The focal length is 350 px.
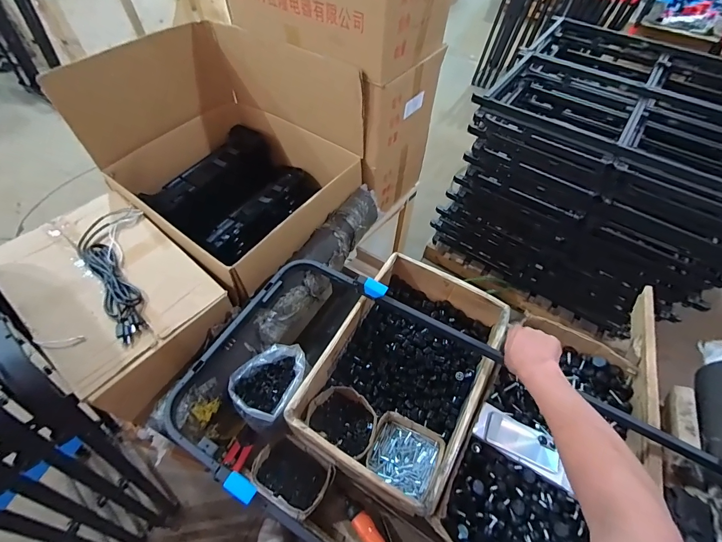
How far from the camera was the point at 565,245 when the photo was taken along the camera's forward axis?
141.0 centimetres

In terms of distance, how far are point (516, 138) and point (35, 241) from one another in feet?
5.048

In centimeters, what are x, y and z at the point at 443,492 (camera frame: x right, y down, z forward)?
(16.1, 43.2, 68.3)

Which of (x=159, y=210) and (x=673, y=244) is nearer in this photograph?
(x=159, y=210)

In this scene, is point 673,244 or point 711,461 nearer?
point 711,461

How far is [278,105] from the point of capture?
116.7cm

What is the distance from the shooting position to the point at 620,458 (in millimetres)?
406

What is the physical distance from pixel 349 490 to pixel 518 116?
131.4 cm

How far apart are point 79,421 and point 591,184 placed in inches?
61.43

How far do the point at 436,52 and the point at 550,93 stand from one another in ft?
2.879

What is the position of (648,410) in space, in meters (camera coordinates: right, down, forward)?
(0.621, 0.301, 0.756)

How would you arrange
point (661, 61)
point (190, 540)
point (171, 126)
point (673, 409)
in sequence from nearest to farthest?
point (673, 409) < point (171, 126) < point (190, 540) < point (661, 61)

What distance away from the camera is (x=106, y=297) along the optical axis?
0.815 m

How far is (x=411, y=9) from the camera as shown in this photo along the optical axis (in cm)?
81.6

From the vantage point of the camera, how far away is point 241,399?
30.05 inches

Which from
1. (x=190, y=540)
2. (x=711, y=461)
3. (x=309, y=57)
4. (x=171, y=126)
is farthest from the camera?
(x=190, y=540)

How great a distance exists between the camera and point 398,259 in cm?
98.3

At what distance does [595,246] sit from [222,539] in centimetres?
211.5

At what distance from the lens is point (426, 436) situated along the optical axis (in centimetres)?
82.8

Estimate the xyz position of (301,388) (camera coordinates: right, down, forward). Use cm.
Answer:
(-12.9, 25.7, 76.5)

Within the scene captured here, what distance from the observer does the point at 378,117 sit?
3.128 ft

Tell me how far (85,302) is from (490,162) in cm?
141.2
